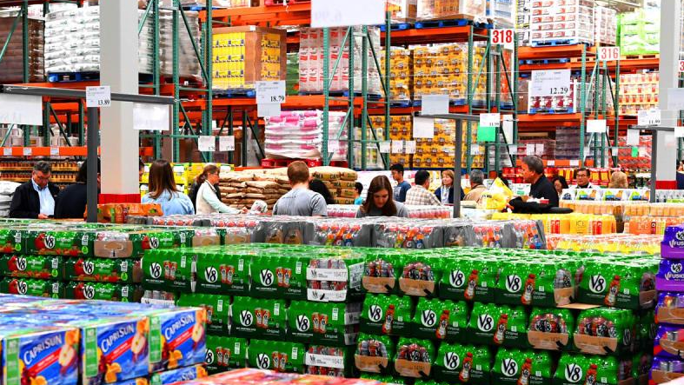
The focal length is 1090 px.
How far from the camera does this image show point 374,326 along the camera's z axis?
17.0 ft

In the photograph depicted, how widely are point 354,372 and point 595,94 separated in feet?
57.0

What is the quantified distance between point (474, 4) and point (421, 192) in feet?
17.2

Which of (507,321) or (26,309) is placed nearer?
(26,309)

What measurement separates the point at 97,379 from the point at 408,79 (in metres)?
13.6

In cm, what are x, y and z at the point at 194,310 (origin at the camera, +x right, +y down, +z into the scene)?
(-44, 36, 328)

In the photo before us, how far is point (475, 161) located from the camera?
18.9 metres

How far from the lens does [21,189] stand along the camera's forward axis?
9.99 meters

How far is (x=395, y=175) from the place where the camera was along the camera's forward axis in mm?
13450

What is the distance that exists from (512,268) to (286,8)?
34.7 ft

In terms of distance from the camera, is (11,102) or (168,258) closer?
(168,258)

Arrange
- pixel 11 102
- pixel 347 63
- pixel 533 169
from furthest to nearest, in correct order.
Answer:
1. pixel 347 63
2. pixel 533 169
3. pixel 11 102

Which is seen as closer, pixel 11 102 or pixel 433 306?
pixel 433 306

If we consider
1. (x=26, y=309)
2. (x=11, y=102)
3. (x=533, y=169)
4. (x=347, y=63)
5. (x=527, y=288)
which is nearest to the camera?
(x=26, y=309)

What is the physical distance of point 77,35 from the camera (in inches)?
520

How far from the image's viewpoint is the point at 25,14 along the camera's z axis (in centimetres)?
1390

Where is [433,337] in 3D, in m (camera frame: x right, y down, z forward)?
(0.42, 0.68, 5.11)

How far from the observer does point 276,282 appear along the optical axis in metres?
5.34

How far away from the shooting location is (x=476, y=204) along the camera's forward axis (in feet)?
40.1

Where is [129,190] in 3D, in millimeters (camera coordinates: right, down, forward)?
(-1836, -15, 9353)

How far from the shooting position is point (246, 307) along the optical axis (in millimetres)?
5430

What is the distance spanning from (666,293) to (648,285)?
0.10 metres

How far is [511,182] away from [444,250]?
12.4 m
